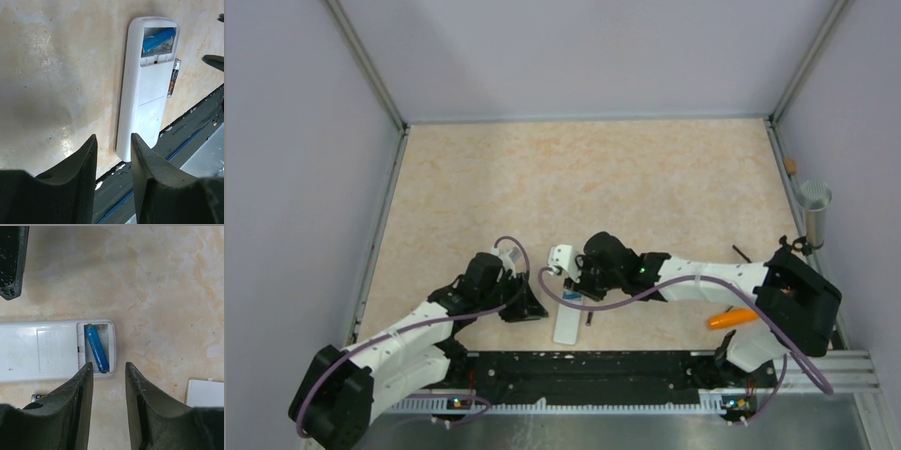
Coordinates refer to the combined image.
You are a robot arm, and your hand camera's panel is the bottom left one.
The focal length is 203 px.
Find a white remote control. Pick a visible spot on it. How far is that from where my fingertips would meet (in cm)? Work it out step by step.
Where the fingertips would meet: pixel (109, 367), depth ≈ 14.9 cm
White remote control: pixel (24, 350), depth ≈ 17.5 cm
Ahead = object depth - fingertip depth = 17.5 - 14.9 = 2.6 cm
Right of the fingertips ≈ -7.5 cm
Down from the fingertips ≈ -1.0 cm
Distance = √(ahead² + right² + down²) = √(2.6² + (-7.5)² + (-1.0)²) = 8.0 cm
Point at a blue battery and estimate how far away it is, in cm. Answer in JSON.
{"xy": [97, 348], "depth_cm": 18.4}
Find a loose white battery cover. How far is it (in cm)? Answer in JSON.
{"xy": [208, 392], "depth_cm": 21.1}
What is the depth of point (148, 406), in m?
0.074
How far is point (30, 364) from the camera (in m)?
0.176
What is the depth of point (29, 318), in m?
0.191
